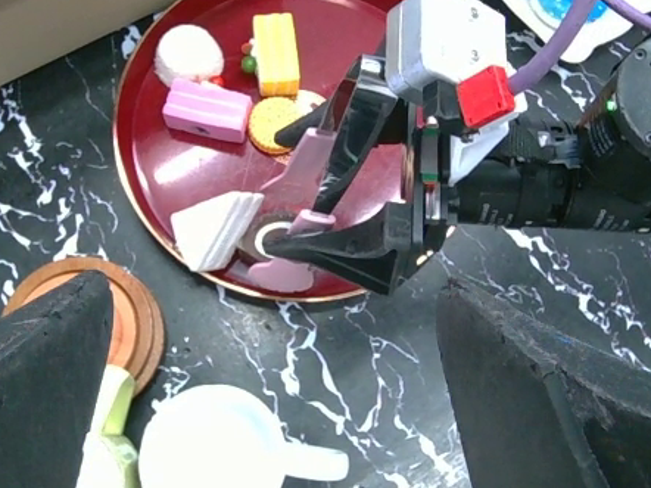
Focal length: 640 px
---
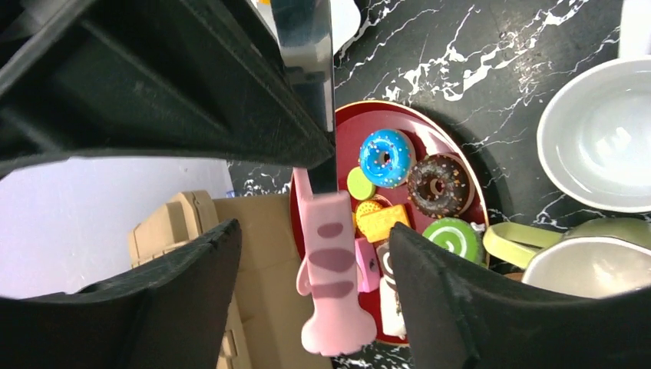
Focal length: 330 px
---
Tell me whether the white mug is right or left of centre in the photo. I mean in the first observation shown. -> Left.
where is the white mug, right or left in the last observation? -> Right.
